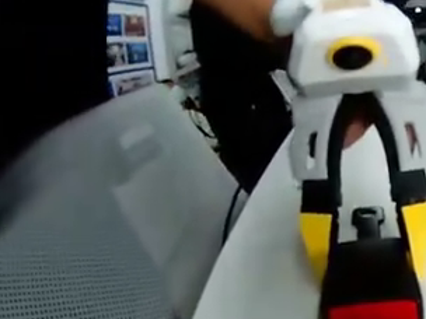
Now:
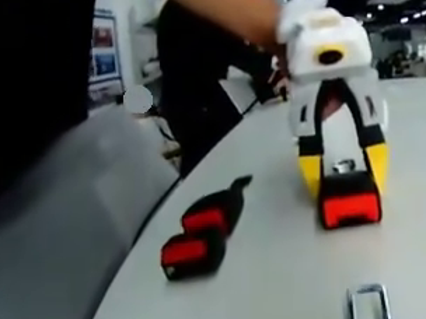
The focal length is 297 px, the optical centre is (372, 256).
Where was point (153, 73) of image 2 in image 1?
[189, 65]
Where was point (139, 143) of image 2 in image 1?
[178, 139]
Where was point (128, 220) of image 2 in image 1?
[172, 261]
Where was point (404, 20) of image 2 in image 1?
out of view
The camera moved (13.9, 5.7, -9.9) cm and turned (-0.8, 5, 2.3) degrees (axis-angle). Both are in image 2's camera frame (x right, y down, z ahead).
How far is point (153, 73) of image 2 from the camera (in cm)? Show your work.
In image 1: (189, 65)
Lens distortion: too large to triangulate
Depth by eye ≈ 152.6 cm
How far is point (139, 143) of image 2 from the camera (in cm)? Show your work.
In image 1: (178, 139)
Lens distortion: too large to triangulate
Depth by eye ≈ 35.1 cm
